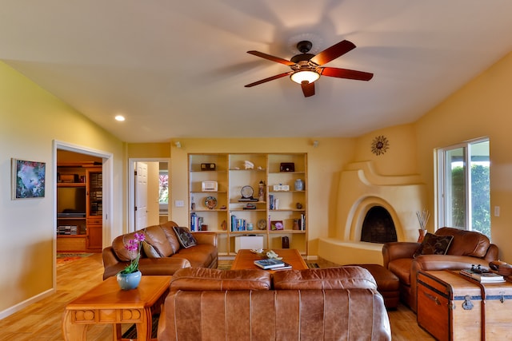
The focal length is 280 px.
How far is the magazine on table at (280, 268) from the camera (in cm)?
315.0
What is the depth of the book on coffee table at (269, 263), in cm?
324.4
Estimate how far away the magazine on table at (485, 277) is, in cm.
241.2
